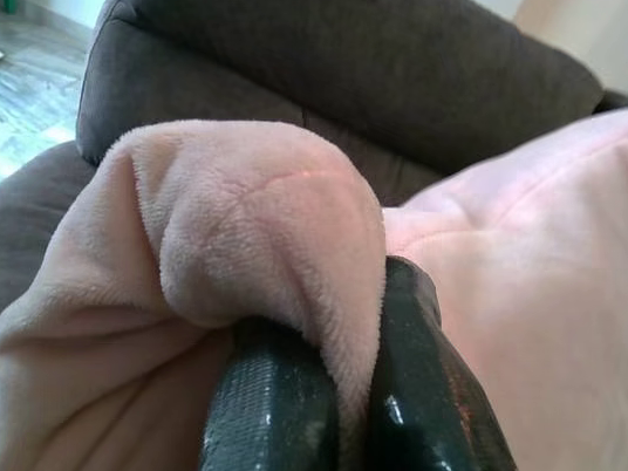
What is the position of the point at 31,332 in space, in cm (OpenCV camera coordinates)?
(-5.5, 1.9, 9.0)

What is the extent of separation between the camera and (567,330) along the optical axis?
5.57 inches

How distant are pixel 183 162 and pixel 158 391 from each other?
0.164 ft

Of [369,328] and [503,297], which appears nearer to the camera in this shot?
[369,328]

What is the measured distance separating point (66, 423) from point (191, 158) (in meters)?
0.063

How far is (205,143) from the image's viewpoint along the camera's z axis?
76mm

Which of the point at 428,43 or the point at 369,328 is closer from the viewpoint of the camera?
the point at 369,328

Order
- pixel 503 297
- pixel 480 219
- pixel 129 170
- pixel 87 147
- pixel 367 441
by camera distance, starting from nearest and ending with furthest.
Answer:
pixel 367 441 < pixel 129 170 < pixel 503 297 < pixel 480 219 < pixel 87 147

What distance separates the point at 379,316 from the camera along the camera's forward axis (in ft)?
0.213

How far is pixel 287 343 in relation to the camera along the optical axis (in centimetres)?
6.2

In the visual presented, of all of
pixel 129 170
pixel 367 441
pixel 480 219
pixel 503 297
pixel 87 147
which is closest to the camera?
pixel 367 441

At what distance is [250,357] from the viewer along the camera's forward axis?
2.42 inches

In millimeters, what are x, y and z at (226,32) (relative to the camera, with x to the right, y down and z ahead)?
(-109, -253, 596)

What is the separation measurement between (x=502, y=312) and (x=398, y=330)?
0.248 ft

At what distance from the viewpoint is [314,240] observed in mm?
61

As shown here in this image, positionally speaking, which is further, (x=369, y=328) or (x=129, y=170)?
(x=129, y=170)

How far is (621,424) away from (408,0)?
58.9 cm

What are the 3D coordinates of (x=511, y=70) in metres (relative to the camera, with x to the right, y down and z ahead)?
(0.275, -0.229, 0.680)

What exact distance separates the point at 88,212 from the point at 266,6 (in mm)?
568

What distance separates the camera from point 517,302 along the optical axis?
133mm

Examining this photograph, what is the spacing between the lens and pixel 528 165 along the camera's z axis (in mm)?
219

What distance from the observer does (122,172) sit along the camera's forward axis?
0.085m
